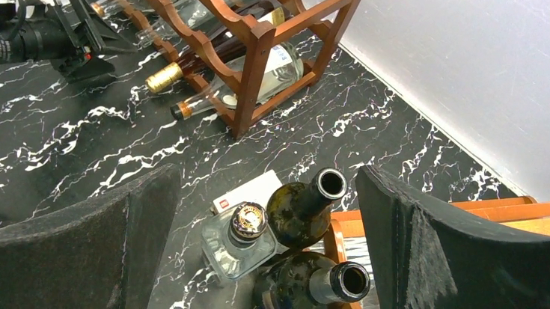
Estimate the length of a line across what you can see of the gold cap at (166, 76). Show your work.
Actual size: about 6.7 cm
Opposite edges: (148, 88), (180, 68)
Size in the image = sqrt((180 - 148)^2 + (88 - 68)^2) = 38 px
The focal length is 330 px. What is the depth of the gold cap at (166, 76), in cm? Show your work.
Distance = focal length * actual size / size in the image = 330 * 6.7 / 38 = 58.2 cm
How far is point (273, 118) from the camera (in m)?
0.637
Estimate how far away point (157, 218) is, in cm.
12.0
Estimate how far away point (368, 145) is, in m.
0.657
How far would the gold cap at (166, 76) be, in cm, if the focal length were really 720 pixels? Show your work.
Distance = focal length * actual size / size in the image = 720 * 6.7 / 38 = 126.9 cm
